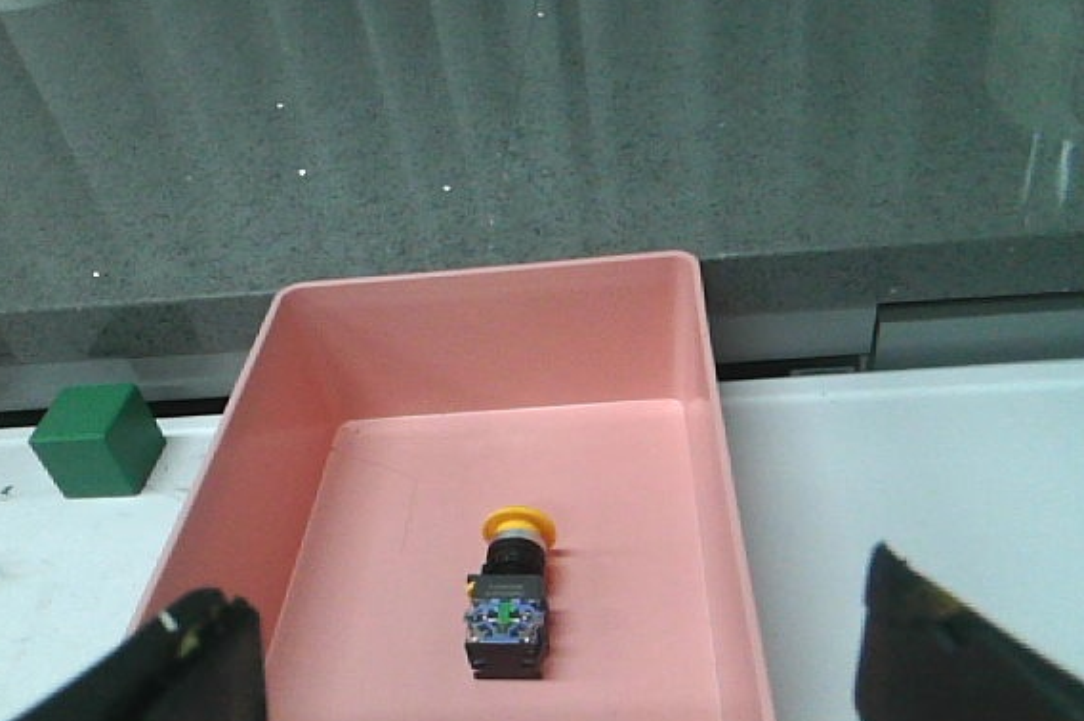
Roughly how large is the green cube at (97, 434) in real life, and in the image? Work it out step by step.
True span: about 6.7 cm
Edges: (95, 387), (101, 497)
Span in pixels = sqrt((101 - 95)^2 + (497 - 387)^2) = 110 px
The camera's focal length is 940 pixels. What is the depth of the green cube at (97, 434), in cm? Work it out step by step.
Distance from the camera = focal length * true span / span in pixels = 940 * 6.7 / 110 = 57.3 cm
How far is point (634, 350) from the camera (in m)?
0.550
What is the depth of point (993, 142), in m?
0.588
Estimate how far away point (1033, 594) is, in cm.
44.5
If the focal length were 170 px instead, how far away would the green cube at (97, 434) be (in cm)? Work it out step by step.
Distance from the camera = focal length * true span / span in pixels = 170 * 6.7 / 110 = 10.4 cm
